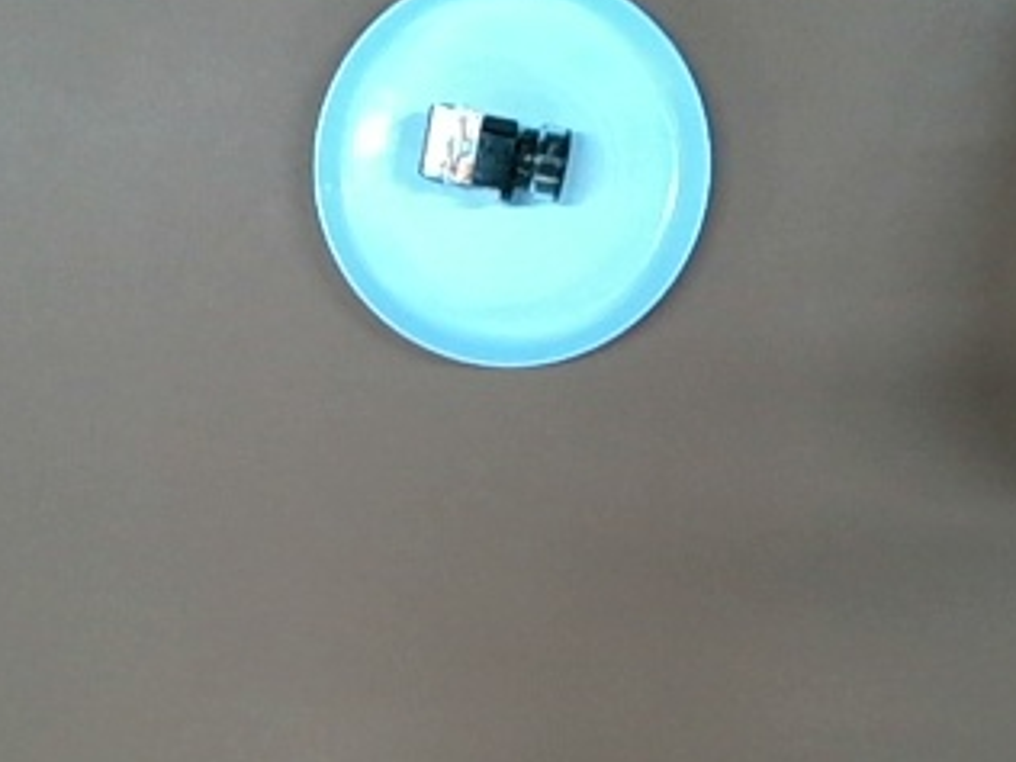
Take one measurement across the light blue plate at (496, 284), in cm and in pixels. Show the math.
Actual size ≈ 18.5 cm
Edge pixels: (316, 165), (708, 165)
Size in the image = 708 − 316 = 392 px
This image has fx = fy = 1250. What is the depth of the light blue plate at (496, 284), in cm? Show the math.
Depth = focal length × actual size / size in the image = 1250 × 18.5 / 392 = 59.0 cm
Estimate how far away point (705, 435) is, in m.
0.618
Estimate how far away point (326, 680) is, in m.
0.647
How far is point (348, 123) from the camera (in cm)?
59.0
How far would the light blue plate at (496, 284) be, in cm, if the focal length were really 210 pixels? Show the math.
Depth = focal length × actual size / size in the image = 210 × 18.5 / 392 = 9.9 cm
